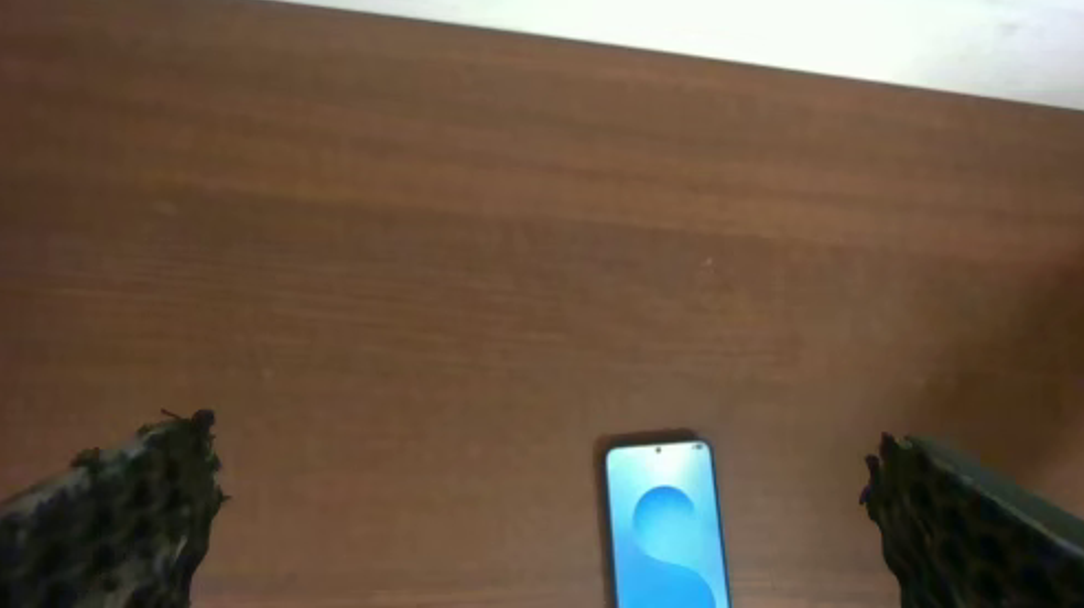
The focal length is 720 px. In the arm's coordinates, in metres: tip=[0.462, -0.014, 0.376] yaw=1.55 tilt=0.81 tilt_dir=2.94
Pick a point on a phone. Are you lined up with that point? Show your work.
Phone: at (662, 496)
Going straight down, the gripper lands at: (438, 464)
Gap right in the picture ≈ 0.146 m
Gap up in the picture ≈ -0.018 m
Picture right, in the arm's axes = (cos(yaw), sin(yaw)) = (cos(1.55), sin(1.55)) = (0.021, 1.000)
Picture up, in the arm's axes = (-sin(yaw), cos(yaw)) = (-1.000, 0.021)
Move = gap right × picture right + gap up × picture up = 0.146 × (0.021, 1.000) + (-0.018) × (-1.000, 0.021) = (0.021, 0.146) m
Target = tip + move = (0.462, -0.014) + (0.021, 0.146) = (0.483, 0.132) m
Distance to move = √(0.021² + 0.146²) = 0.148 m
Lined up (within 0.02 m)? 0.148 ≥ 0.02, so no
